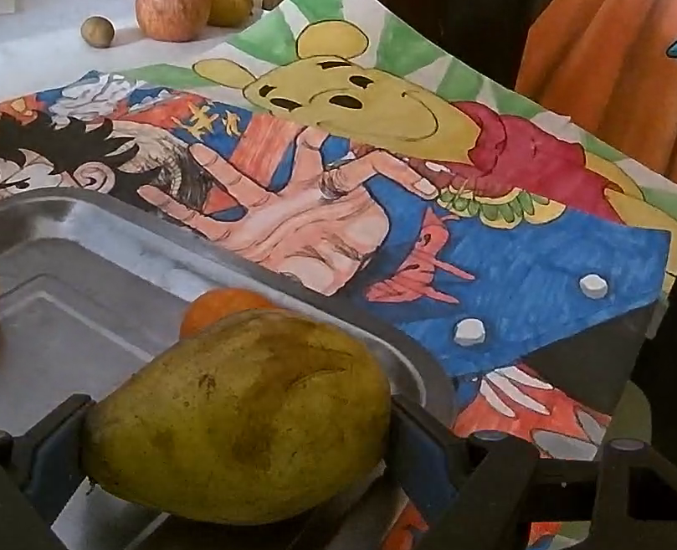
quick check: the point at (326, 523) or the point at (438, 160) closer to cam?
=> the point at (326, 523)
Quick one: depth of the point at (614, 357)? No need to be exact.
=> 203 mm
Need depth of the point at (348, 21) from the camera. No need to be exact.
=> 502 mm
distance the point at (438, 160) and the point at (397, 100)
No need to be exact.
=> 92 mm
